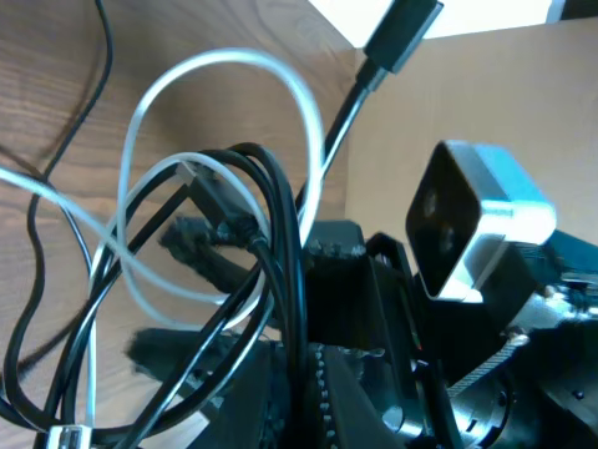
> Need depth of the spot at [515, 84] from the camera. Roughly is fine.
73 cm
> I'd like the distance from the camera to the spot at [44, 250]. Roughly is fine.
31 cm
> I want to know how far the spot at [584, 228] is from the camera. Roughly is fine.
69 cm
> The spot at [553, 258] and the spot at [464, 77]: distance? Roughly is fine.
76 cm
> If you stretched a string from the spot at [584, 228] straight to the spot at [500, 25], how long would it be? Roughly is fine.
39 cm
